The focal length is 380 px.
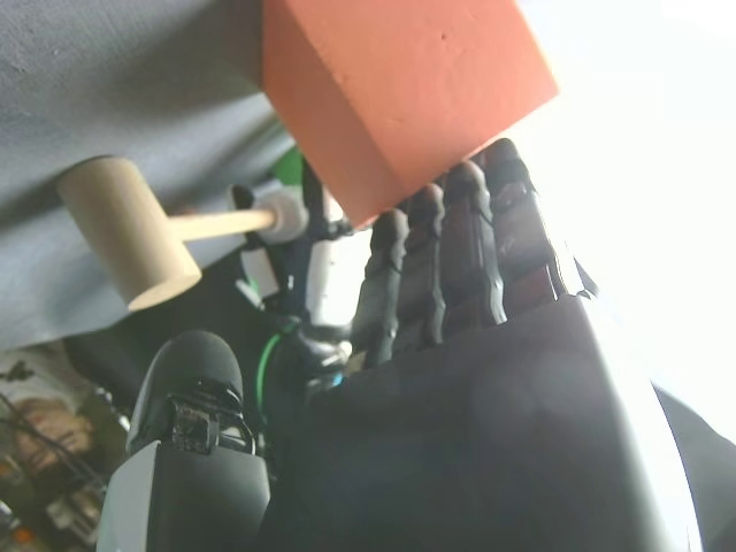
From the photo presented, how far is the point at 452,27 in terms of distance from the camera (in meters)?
0.165

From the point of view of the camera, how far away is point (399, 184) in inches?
6.27

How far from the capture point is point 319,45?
0.149 metres

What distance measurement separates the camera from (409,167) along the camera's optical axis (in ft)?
0.521

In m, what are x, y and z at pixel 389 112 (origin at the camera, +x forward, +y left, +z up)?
(0.157, 0.002, 0.075)

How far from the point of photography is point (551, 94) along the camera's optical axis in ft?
0.597

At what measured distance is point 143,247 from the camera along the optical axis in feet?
0.622

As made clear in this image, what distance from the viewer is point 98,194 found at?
18.7 cm

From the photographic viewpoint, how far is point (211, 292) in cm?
72.4

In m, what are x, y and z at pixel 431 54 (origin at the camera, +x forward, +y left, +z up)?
(0.162, -0.016, 0.103)

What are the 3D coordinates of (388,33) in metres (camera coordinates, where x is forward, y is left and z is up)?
(0.156, 0.002, 0.108)

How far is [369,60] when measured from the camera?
0.507 ft
